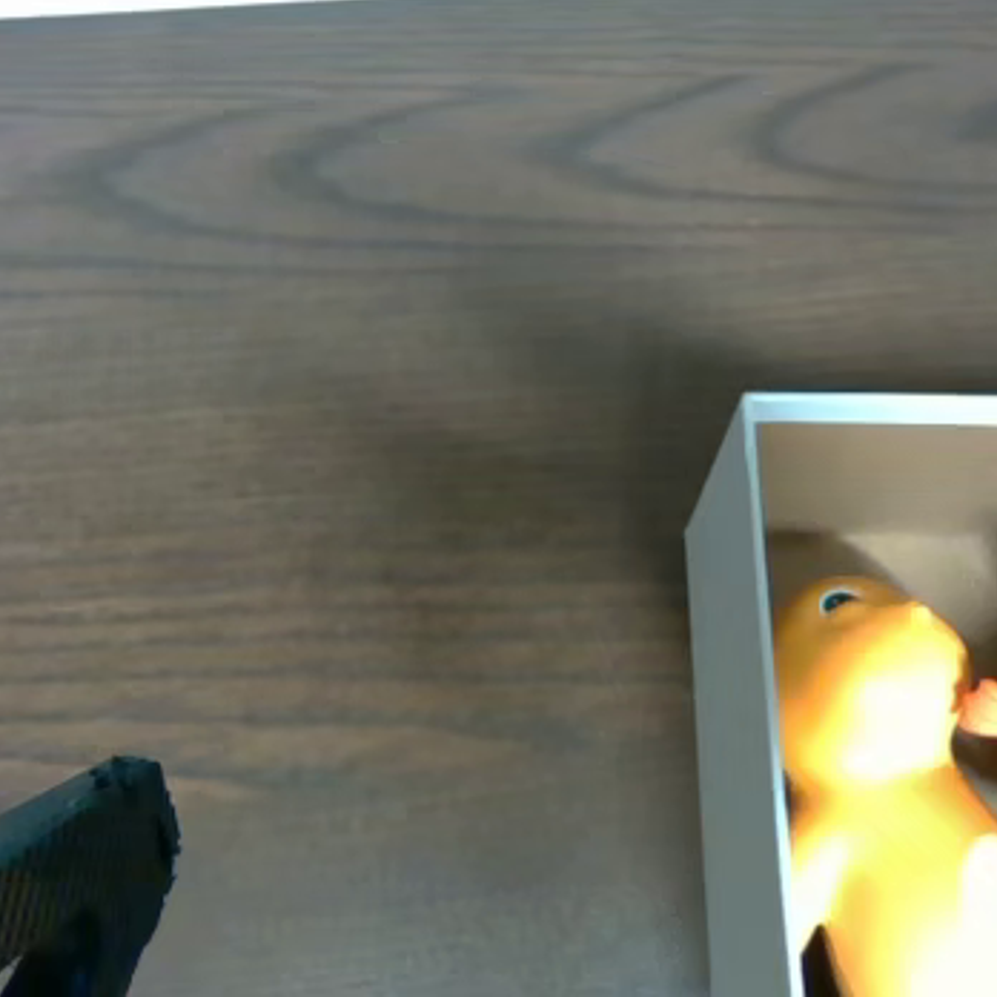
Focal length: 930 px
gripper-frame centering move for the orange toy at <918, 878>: 0.079 m to the right; 0.113 m down.
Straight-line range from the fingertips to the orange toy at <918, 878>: 0.164 m.
